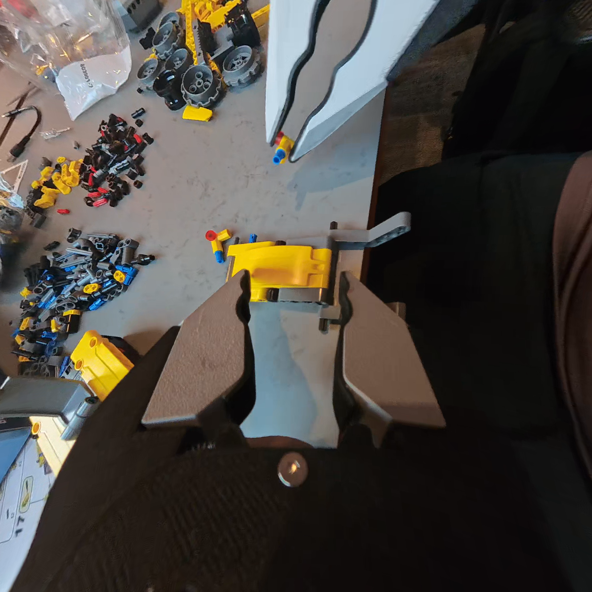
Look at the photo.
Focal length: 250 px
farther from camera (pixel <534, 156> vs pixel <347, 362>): Pixel <534, 156>.
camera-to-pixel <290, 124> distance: 20.4 cm.
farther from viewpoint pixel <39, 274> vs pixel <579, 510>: Pixel <39, 274>.
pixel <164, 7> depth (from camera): 33.4 cm.
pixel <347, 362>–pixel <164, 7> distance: 51.9 cm.
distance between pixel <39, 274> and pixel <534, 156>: 49.6 cm.
